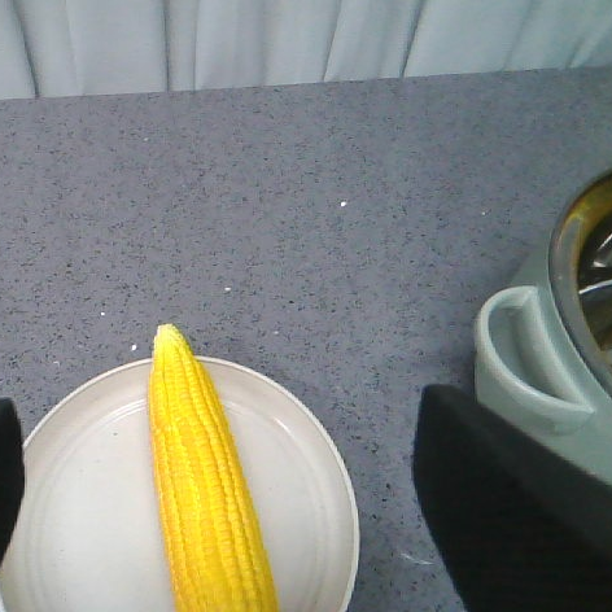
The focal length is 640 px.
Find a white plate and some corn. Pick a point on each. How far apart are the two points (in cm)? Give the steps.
White plate: at (86, 546), depth ≈ 35.6 cm
Corn: at (219, 563), depth ≈ 31.0 cm
Gap across the image ≈ 7.4 cm
Depth gap = 35.6 − 31.0 = 4.6 cm
Straight-line distance = √(gap across the image² + depth gap²) = √(7.4² + 4.6²) = 8.7 cm
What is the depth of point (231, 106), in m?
0.629
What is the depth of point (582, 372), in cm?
29.0
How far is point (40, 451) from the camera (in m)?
0.377
